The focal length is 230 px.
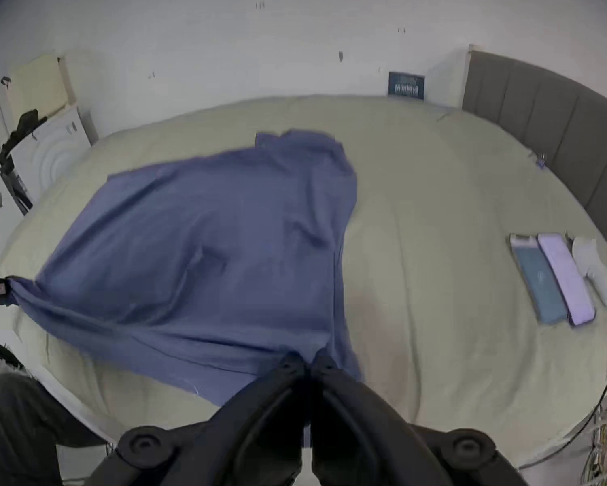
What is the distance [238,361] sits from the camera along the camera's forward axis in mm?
167

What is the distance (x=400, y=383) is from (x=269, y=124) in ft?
2.137

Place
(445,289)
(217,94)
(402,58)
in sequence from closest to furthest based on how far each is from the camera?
(445,289), (402,58), (217,94)

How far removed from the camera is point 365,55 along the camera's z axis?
78.1cm

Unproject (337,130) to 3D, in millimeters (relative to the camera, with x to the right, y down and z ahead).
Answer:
(82, -277, 519)

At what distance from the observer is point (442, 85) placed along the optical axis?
80.2 cm

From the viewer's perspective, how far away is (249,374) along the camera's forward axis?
0.163 meters

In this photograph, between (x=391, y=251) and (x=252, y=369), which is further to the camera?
(x=391, y=251)

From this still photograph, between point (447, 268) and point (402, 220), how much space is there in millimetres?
90

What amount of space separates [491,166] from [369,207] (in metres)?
0.342

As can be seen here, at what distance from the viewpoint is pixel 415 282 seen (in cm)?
22.9

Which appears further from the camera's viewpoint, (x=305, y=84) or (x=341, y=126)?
(x=305, y=84)

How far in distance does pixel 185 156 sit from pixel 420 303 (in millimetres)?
566

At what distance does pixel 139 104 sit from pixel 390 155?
139.1cm

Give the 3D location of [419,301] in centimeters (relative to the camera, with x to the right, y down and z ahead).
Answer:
(12.0, 6.0, 21.4)

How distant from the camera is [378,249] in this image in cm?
26.2

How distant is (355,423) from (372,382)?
0.462 ft

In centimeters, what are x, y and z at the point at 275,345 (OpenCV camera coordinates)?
(-2.3, 8.2, 17.2)

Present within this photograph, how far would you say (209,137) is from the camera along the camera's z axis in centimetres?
57.2

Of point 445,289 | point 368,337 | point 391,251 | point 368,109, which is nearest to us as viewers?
point 368,337

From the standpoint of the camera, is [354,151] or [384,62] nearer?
[354,151]

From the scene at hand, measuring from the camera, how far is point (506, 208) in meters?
0.290

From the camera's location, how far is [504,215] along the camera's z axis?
281 mm
